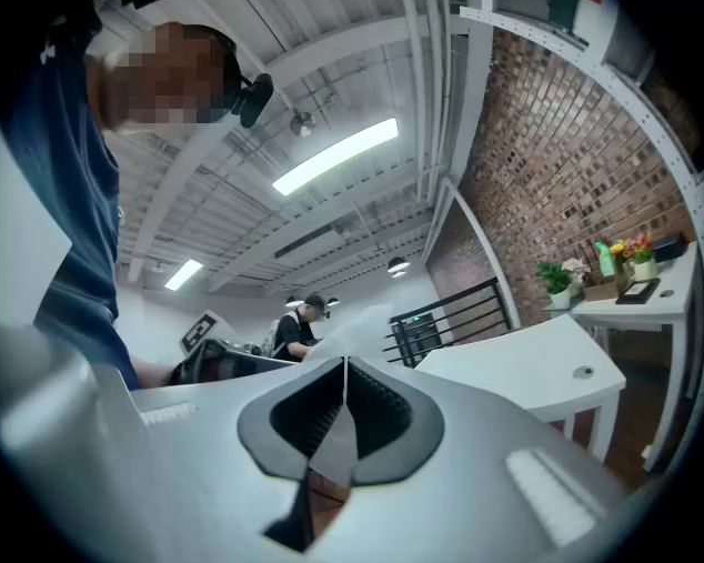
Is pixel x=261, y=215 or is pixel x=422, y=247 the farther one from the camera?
pixel x=422, y=247
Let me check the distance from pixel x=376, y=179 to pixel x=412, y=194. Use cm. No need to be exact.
95 centimeters
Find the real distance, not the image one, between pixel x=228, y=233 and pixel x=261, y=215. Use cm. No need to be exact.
69 centimeters
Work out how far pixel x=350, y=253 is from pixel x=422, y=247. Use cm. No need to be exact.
289 centimeters
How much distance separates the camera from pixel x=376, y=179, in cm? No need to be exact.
220 centimeters
